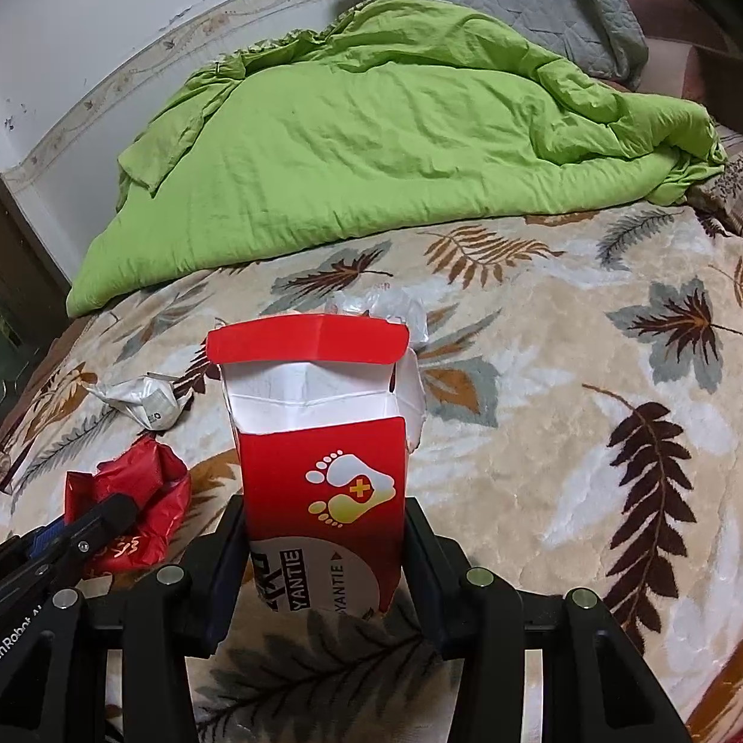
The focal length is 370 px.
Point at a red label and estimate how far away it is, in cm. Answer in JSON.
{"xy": [333, 483], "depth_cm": 9.5}
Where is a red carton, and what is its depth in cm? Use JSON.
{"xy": [323, 394], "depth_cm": 9.2}
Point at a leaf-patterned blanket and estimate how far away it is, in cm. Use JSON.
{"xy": [615, 434], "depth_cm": 16.3}
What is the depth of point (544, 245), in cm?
29.8
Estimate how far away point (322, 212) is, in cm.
44.7
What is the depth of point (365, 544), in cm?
10.1
